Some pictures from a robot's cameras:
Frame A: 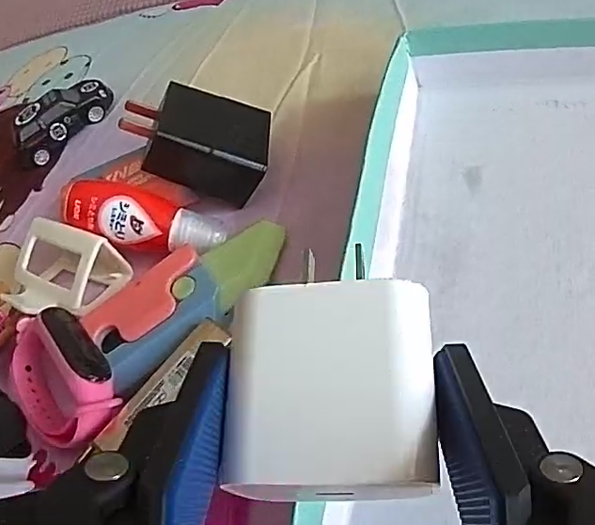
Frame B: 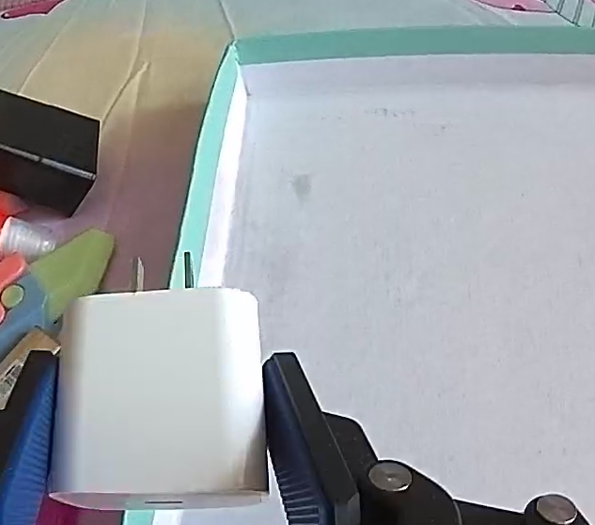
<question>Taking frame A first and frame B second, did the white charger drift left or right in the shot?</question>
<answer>left</answer>
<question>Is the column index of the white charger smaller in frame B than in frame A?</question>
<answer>yes</answer>
